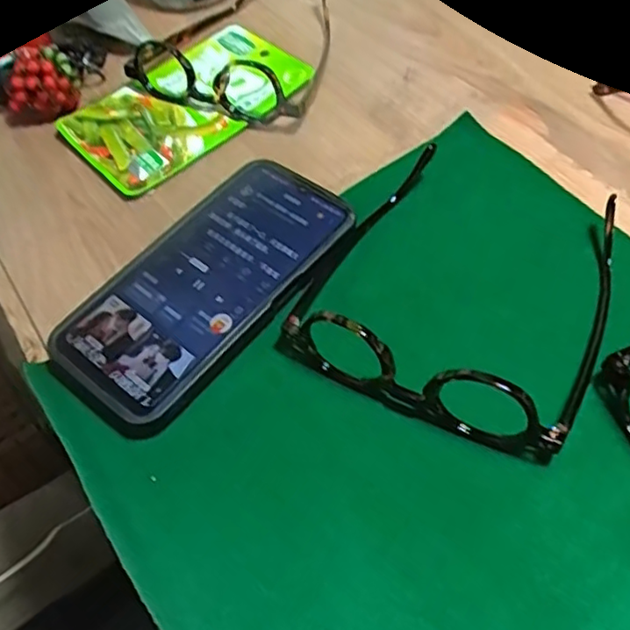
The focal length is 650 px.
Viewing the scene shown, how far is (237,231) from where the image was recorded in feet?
1.184

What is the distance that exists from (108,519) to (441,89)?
337 millimetres

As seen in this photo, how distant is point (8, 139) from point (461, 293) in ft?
1.154

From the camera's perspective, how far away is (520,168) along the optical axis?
0.386m

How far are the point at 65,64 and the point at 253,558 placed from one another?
36.6 cm

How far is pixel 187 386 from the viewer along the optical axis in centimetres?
31.2

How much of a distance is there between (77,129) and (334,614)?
0.358 meters

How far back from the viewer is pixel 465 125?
40.9 centimetres

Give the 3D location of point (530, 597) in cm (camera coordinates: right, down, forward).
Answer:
(8.4, 11.1, 25.5)

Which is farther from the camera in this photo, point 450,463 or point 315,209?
point 315,209

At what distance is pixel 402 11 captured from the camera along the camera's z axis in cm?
49.0

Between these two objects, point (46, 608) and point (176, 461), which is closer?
point (176, 461)

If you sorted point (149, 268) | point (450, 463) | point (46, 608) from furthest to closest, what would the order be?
point (46, 608)
point (149, 268)
point (450, 463)

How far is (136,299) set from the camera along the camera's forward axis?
1.104 feet

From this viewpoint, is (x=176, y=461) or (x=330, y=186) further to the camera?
(x=330, y=186)

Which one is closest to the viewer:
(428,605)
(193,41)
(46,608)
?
(428,605)

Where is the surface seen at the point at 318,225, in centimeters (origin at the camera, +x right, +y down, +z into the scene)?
(0.2, -5.0, 36.1)

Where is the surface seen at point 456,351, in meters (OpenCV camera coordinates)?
(0.069, 0.018, 0.319)

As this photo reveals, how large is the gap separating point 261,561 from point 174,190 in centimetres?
23.9

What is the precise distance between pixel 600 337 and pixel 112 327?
0.238 meters

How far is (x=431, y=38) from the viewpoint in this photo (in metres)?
0.473

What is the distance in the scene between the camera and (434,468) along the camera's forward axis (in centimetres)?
29.0

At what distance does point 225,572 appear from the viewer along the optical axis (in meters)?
0.274
